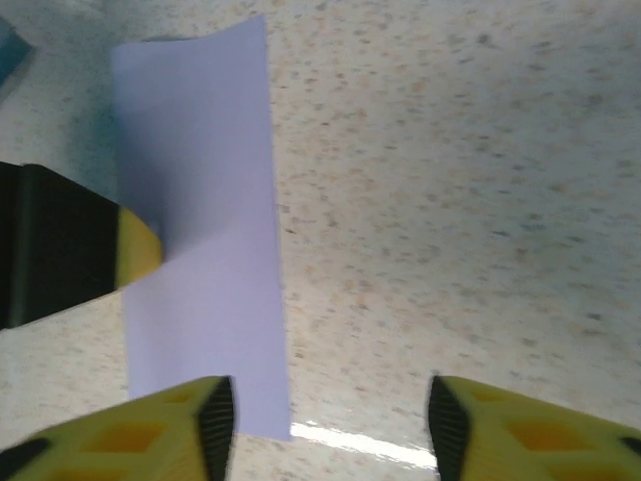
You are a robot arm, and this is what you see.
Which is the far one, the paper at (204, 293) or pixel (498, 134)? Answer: The more distant is the paper at (204, 293).
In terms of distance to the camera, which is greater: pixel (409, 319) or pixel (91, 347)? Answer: Pixel (91, 347) is the more distant one.
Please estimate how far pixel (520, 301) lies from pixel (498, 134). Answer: 5.7cm or so.
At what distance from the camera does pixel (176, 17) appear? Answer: Roughly 21.8cm from the viewpoint.
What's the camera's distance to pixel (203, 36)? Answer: Maybe 20.8cm.
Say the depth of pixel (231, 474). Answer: 19.6cm, roughly.
